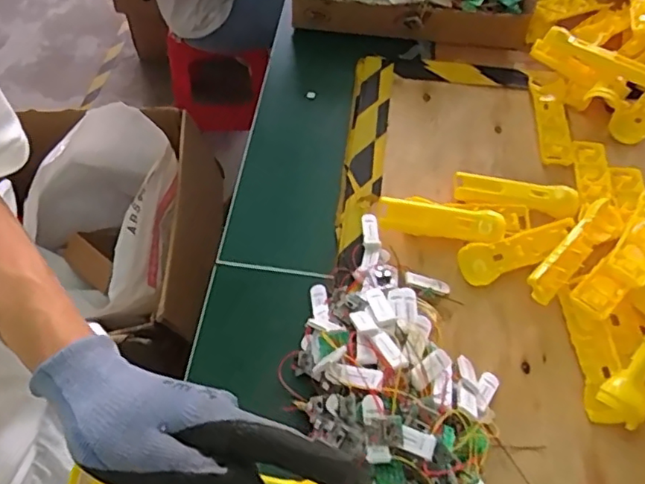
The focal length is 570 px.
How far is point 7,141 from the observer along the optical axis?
1.227 ft

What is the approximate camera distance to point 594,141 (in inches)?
32.61

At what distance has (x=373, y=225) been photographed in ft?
2.536

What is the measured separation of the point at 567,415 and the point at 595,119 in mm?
439

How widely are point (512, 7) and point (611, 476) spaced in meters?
0.698

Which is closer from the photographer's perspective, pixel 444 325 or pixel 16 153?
pixel 16 153

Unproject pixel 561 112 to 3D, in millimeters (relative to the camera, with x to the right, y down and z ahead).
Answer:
(352, -197, 867)

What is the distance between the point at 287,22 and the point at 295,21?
20 millimetres

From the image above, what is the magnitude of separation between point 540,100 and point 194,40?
89.8 centimetres

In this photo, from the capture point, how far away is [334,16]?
972 millimetres

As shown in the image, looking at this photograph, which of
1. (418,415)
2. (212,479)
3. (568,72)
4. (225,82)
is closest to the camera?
(212,479)

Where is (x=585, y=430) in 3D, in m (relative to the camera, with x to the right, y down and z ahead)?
(0.271, 0.193, 0.644)

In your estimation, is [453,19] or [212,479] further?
[453,19]

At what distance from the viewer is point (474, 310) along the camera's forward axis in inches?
28.40

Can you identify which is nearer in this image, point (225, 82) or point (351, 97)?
point (351, 97)

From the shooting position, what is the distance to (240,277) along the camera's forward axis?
0.774 m

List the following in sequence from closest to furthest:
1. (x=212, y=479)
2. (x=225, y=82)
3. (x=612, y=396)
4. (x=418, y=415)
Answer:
(x=212, y=479), (x=418, y=415), (x=612, y=396), (x=225, y=82)

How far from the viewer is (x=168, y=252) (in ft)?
3.791

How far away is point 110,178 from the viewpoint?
1337mm

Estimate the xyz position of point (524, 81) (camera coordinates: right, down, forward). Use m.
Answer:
(0.315, -0.255, 0.906)

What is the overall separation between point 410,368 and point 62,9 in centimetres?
221.2

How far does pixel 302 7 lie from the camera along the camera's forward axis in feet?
3.202

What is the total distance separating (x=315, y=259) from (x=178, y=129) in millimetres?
503
